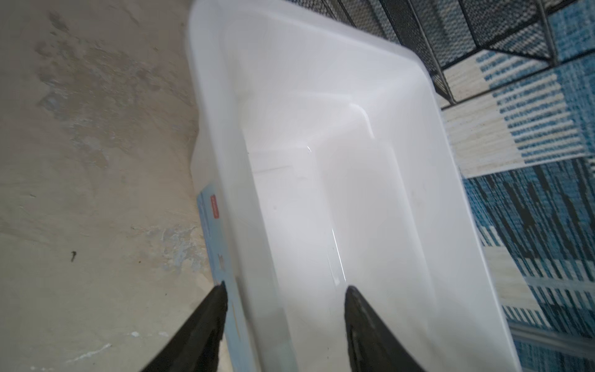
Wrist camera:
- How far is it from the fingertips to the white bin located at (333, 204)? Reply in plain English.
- It measures 8.5 inches.
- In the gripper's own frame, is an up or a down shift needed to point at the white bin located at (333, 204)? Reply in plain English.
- It's down in the gripper's frame.
